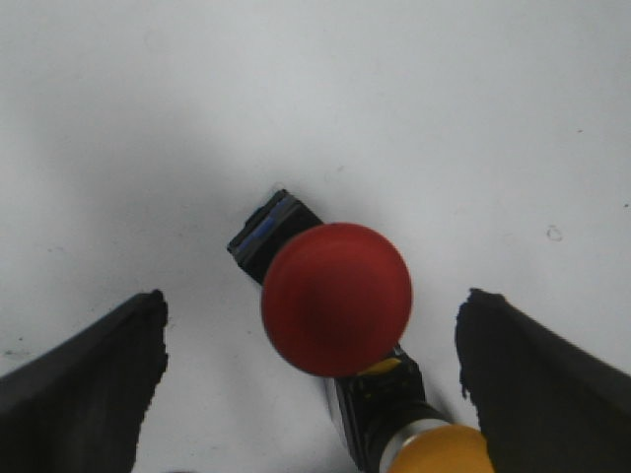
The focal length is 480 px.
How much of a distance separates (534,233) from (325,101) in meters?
0.114

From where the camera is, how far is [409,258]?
0.684 feet

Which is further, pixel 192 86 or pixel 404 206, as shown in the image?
pixel 404 206

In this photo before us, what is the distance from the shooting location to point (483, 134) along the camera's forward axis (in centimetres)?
21.1

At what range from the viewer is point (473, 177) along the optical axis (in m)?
0.212

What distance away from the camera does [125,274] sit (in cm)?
17.9

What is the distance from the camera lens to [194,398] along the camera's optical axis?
0.627ft

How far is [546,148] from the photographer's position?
8.64 inches

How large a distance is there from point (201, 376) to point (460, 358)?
0.111 metres

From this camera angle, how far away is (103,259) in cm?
17.6

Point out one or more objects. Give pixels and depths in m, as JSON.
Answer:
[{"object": "white table", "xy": [414, 108], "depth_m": 0.201}, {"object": "red button", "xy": [336, 298], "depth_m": 0.120}]

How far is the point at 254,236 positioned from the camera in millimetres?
166

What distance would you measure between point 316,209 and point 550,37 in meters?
0.128

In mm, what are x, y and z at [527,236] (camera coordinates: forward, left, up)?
(223, -96, -9)

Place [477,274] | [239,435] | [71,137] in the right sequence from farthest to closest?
[477,274] > [239,435] > [71,137]

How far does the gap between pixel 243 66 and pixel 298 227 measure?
0.067 meters

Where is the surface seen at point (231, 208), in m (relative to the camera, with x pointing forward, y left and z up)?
(0.186, 0.033, 0.003)

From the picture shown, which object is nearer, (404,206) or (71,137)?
(71,137)
